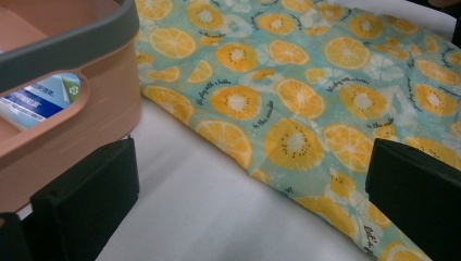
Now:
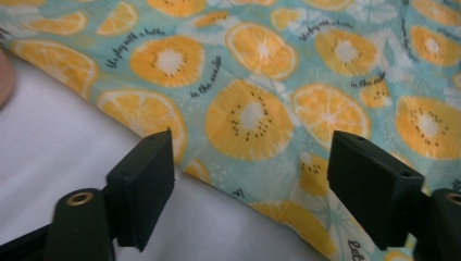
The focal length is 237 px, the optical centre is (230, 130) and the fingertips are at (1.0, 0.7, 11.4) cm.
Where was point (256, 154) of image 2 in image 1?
[301, 166]
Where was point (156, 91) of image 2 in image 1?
[231, 122]
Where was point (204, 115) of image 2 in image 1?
[263, 140]
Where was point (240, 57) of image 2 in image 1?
[285, 102]
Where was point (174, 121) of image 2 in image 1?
[245, 142]
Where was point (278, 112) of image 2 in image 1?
[314, 141]
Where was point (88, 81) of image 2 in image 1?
[190, 113]
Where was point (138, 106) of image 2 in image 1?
[222, 130]
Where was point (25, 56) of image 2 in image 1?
[150, 95]
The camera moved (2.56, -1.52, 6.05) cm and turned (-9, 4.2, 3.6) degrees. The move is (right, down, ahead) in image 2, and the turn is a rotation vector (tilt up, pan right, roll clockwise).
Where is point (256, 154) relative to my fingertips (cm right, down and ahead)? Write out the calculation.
Same point in image 1: (301, 166)
Lens distortion: small
Without the rotation = (301, 166) rotated by (9, -4.2, -3.6) degrees = (283, 124)
Shift in y = 124 - 154 = -30 px
Pixels from centre = 124 - 130 = -6 px
Depth = (focal length * move down - pixels from centre * move ahead) / shift = (237 * (-1.52) - (-6) * 6.05) / (-30) = (-360.24 - (-36.3)) / (-30) = -323.94 / (-30) = 10.8 cm
Right of the camera = (x - centre x) * depth / focal length = (256 - 230) * 10.8 / 237 = 1.2 cm
Down from the camera = (y - centre y) * depth / focal length = (154 - 130) * 10.8 / 237 = 1.1 cm
From the fingertips = (right, down, depth) - fingertips = (1.2, 1.1, 10.8) - (1.0, 0.7, 11.4) = (0.2, 0.4, -0.6) cm
Is that point where the fingertips would close? yes
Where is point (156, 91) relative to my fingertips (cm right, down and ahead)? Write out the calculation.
Same point in image 1: (231, 122)
Lens distortion: small
Without the rotation = (231, 122) rotated by (9, -4.2, -3.6) degrees = (212, 85)
Shift in x = 212 - 156 = 56 px
Pixels from centre = 212 - 230 = -18 px
Depth = (focal length * move right - pixels from centre * move ahead) / shift = (237 * 2.56 - (-18) * 6.05) / 56 = (606.72 - (-108.9)) / 56 = 715.62 / 56 = 12.8 cm
Right of the camera = (x - centre x) * depth / focal length = (156 - 230) * 12.8 / 237 = -4.0 cm
Down from the camera = (y - centre y) * depth / focal length = (91 - 130) * 12.8 / 237 = -2.1 cm
From the fingertips = (right, down, depth) - fingertips = (-4.0, -2.1, 12.8) - (1.0, 0.7, 11.4) = (-5.0, -2.8, 1.4) cm
Is that point where the fingertips would close? no
